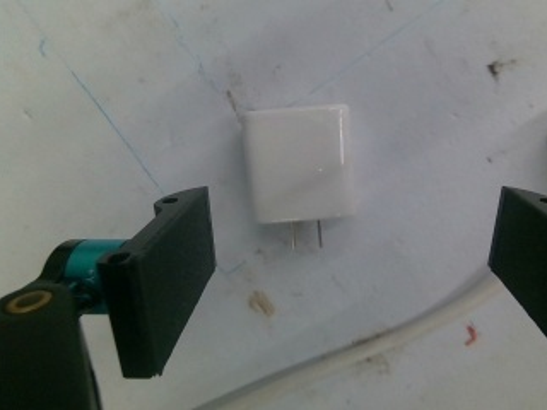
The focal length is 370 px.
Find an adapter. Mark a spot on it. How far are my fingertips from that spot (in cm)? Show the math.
Where the fingertips would meet: pixel (352, 211), depth ≈ 11.2 cm
Adapter: pixel (301, 163), depth ≈ 15.9 cm
Forward = object depth - fingertip depth = 15.9 - 11.2 = 4.7 cm
Right of the fingertips ≈ -1.8 cm
Down from the fingertips ≈ -2.0 cm
Total distance = √(forward² + right² + down²) = √(4.7² + (-1.8)² + (-2.0)²) = 5.4 cm
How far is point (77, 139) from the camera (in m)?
0.186
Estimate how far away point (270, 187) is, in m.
0.161
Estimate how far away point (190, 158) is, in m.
0.186
